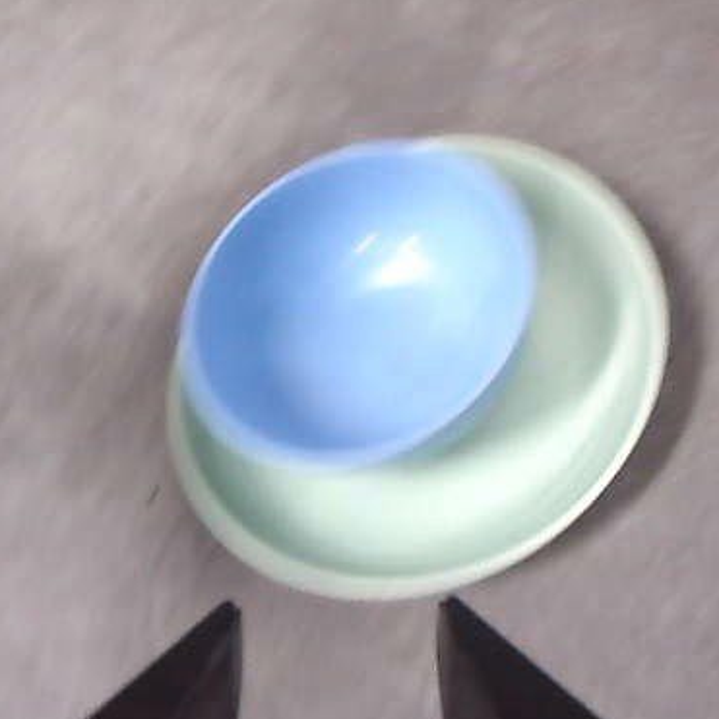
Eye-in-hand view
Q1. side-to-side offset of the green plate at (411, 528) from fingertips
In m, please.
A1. right by 0.029

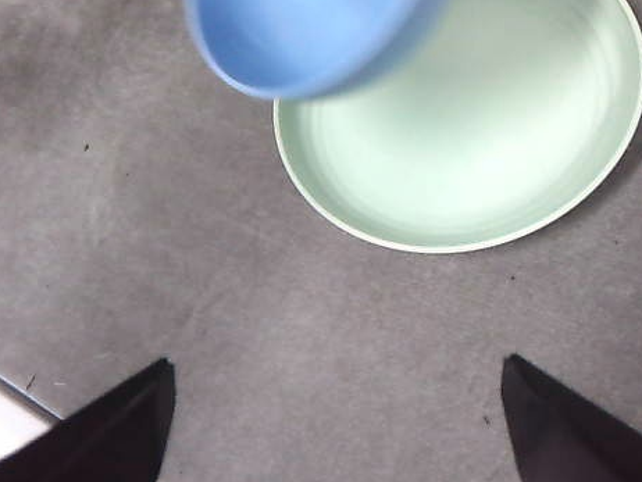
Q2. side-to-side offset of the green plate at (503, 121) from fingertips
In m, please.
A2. right by 0.092

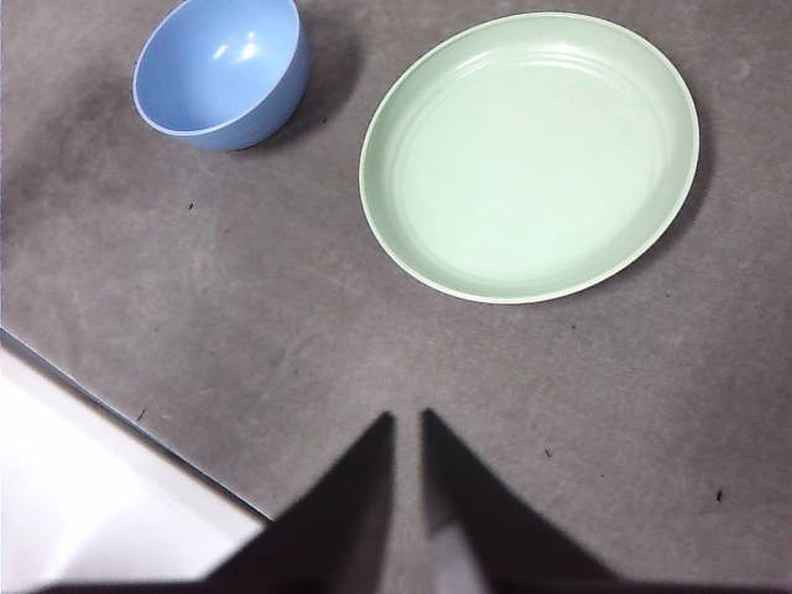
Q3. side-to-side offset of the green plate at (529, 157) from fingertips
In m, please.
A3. right by 0.079

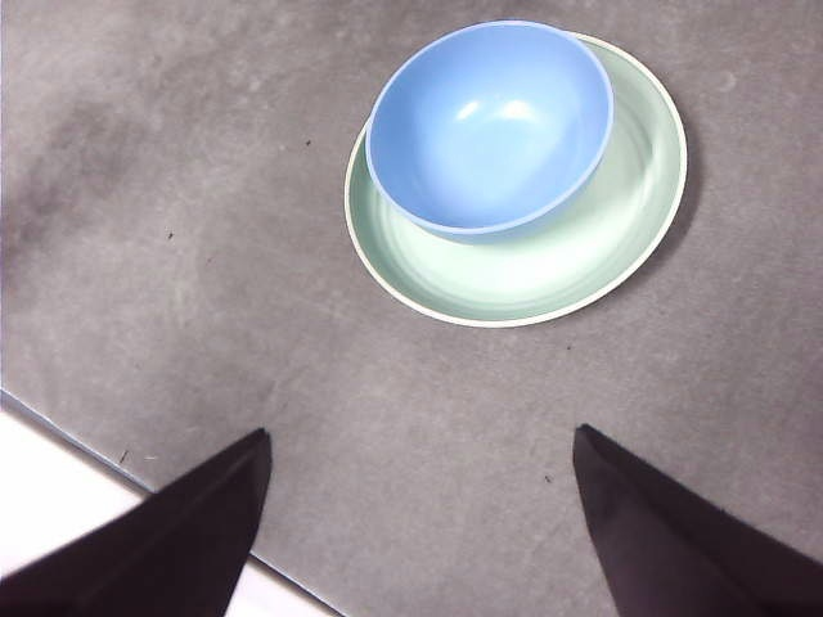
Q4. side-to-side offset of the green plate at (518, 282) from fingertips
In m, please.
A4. right by 0.057

